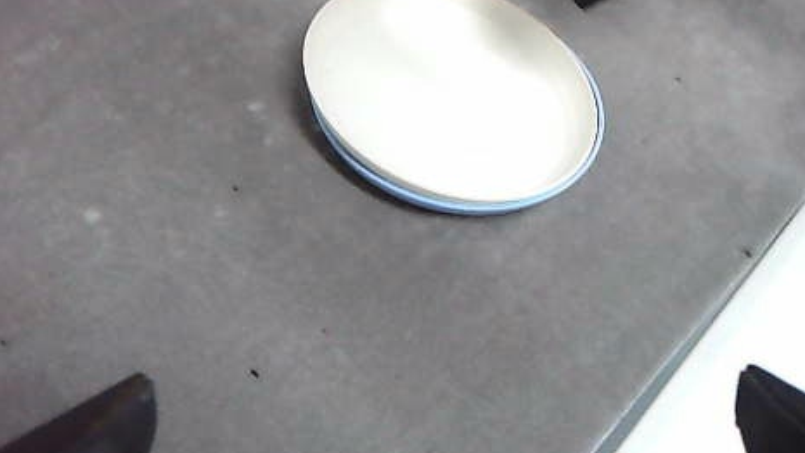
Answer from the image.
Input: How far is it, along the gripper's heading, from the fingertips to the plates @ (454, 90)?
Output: For the fingertips to be even with the plates @ (454, 90), the arm must advance 0.440 m.
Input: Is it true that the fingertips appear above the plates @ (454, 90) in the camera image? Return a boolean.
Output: False.
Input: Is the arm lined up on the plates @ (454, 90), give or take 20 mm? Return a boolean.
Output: False
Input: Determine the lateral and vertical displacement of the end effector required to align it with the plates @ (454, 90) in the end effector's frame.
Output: The alignment correction needed for the plates @ (454, 90) in the tool frame is 0.002 m to the right and 0.048 m down.
